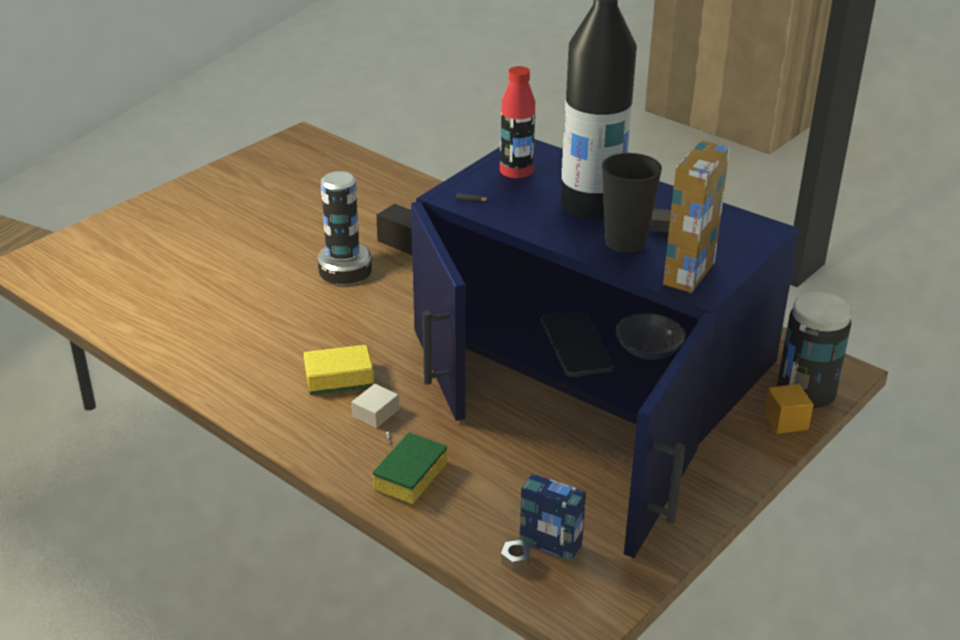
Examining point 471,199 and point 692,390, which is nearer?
point 692,390

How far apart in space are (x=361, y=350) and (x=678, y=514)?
20.05 inches

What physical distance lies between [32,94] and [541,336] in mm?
2605

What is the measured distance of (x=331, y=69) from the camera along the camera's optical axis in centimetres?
459.0

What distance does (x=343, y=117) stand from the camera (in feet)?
13.998

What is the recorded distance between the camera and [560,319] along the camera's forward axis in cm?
187.4

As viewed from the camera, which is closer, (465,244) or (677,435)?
(677,435)

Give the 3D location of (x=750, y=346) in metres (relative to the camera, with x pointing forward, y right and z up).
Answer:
(1.713, 0.366, -0.036)

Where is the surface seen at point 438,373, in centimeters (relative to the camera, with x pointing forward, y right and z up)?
(169.3, -5.5, -7.1)

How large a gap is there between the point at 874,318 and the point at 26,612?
2169 mm

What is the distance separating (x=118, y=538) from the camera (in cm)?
263.0

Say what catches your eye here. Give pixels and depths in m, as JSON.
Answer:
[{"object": "nut", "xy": [516, 550], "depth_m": 1.512}, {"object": "bottle", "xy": [517, 125], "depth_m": 1.775}]

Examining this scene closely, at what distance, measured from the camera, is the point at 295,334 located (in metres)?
1.884

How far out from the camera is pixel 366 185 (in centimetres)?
226.1

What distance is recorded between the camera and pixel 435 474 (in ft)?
5.324

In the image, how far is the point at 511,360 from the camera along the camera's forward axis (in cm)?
180.6

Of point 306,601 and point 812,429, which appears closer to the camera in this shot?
point 812,429

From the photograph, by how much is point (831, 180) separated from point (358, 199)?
1584 millimetres
